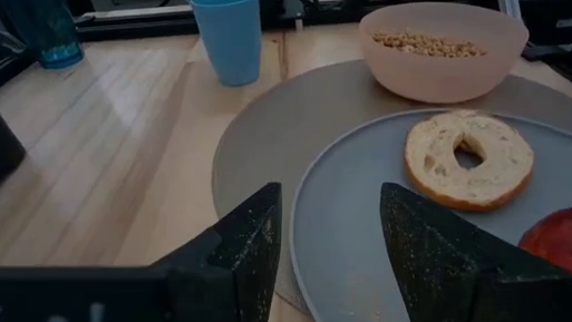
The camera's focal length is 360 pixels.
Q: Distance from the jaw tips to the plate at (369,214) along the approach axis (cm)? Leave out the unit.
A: 12.9
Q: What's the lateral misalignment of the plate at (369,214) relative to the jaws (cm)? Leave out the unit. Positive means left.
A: -3.6
